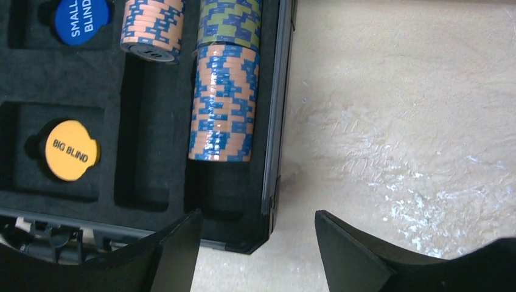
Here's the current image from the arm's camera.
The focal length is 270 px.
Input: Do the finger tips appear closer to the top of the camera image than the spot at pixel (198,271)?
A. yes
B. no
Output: A
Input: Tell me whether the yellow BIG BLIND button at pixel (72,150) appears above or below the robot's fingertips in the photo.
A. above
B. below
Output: A
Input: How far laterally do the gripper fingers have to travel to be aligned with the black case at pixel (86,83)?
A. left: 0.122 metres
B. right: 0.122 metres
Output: A
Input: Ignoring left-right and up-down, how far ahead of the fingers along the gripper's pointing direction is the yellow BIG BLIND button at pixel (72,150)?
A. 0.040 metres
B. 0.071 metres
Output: B
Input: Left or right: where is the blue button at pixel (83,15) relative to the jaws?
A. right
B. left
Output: B
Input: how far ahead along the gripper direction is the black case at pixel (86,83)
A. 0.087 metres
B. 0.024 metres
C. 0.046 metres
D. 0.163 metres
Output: A
